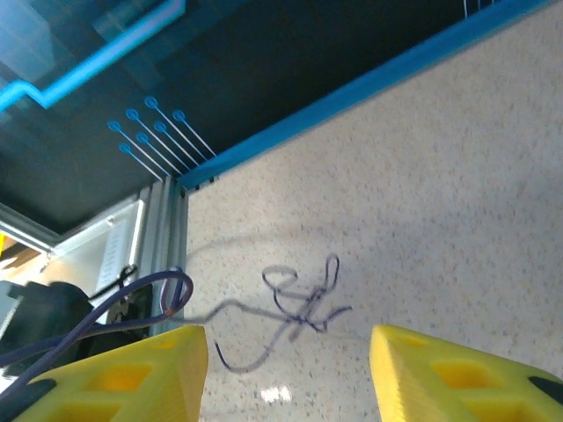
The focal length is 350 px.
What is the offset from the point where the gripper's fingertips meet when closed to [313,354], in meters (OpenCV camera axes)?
(0.026, 0.092, 0.217)

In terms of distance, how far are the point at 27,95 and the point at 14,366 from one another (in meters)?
0.37

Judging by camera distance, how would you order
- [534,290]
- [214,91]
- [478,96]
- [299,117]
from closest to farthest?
[534,290] → [478,96] → [214,91] → [299,117]

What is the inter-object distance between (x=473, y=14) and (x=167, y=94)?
451 millimetres

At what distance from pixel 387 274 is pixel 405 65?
0.33 meters

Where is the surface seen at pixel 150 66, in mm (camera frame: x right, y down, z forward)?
(-180, -202, 466)

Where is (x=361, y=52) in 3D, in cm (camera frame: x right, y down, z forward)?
(11.4, -23.6, 49.9)

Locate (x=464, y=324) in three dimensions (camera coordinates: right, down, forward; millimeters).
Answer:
(142, 86, 266)

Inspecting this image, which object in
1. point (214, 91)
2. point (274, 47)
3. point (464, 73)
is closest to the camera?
point (464, 73)

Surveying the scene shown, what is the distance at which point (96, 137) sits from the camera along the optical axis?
1.747 ft

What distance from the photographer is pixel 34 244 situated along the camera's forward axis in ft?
2.08

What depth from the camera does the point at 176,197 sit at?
0.58 m

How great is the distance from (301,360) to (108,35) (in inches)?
17.57

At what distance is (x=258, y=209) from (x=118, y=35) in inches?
11.16

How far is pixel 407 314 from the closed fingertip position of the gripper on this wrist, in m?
0.23

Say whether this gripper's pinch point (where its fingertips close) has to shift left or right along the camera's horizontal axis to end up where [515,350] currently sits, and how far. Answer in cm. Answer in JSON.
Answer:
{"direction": "right", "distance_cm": 16.4}

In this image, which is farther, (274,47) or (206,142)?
(206,142)

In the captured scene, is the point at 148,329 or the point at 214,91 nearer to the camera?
the point at 148,329

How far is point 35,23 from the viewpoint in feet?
1.34

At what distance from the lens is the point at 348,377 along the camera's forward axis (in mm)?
284

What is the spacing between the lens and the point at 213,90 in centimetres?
50.7

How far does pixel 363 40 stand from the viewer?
19.18 inches

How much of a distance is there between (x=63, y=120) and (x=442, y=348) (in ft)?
1.92

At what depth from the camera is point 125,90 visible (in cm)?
48.6

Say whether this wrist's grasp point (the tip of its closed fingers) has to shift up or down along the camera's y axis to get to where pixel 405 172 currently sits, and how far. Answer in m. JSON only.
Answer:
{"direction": "up", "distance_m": 0.080}

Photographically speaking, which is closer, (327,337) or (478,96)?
(327,337)

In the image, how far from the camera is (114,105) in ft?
1.64
